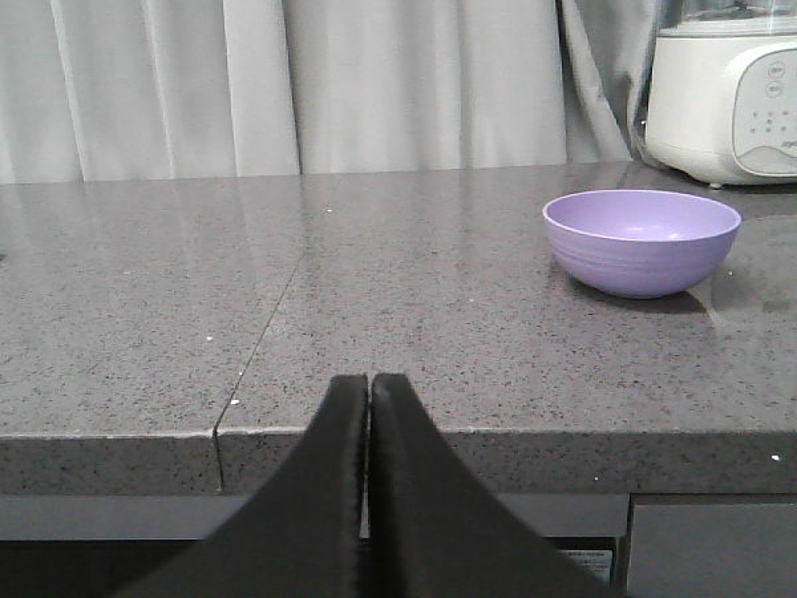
What's the fingertip-to-target distance if the target is the lavender bowl seen at (635, 245)? Give it in cm. Answer: 35.7 centimeters.
